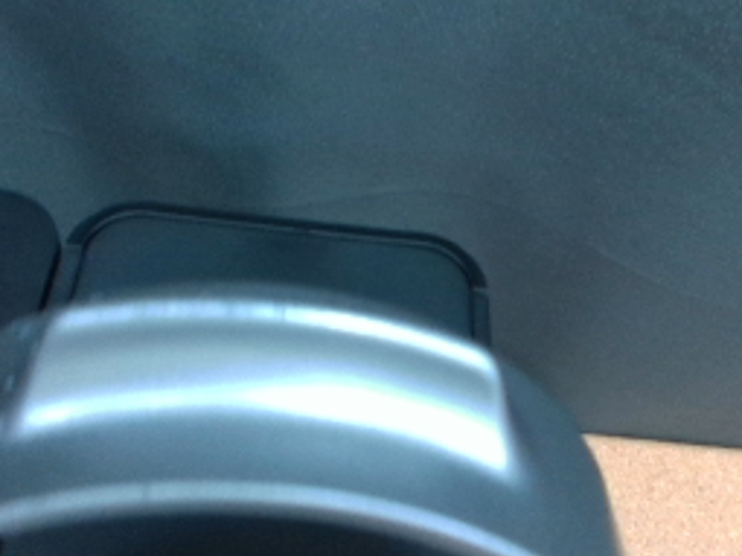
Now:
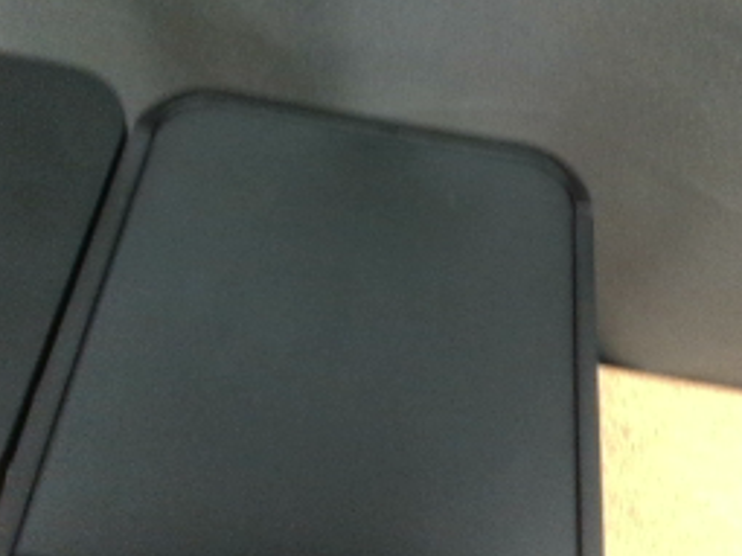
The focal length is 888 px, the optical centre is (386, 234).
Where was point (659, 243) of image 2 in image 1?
[575, 304]
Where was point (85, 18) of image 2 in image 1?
[19, 130]
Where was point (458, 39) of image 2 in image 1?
[370, 131]
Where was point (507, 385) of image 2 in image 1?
hidden
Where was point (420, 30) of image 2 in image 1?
[335, 126]
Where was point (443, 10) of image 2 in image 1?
[354, 107]
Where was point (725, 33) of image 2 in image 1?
[607, 115]
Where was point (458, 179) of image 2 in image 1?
[366, 267]
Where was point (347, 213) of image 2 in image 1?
hidden
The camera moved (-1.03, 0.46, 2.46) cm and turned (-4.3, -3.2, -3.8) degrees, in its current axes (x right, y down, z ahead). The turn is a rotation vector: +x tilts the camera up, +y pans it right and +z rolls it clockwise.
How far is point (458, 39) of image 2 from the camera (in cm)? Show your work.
Match in image 1: (370, 131)
Lens distortion: small
Without the rotation = (370, 131) rotated by (4.3, 3.2, 3.8) degrees = (429, 63)
Shift in x = 429 - 458 = -29 px
Pixels from centre = 429 - 386 = 43 px
Depth = (focal length · move right - pixels from centre · move ahead) / shift = (888 · (-1.03) - 43 · 2.46) / (-29) = (-914.64 - 105.78) / (-29) = -1020.42 / (-29) = 35.2 cm
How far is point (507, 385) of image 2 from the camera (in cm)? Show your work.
Match in image 1: hidden, so can't triangulate
Estimated depth ≈ 20.2 cm
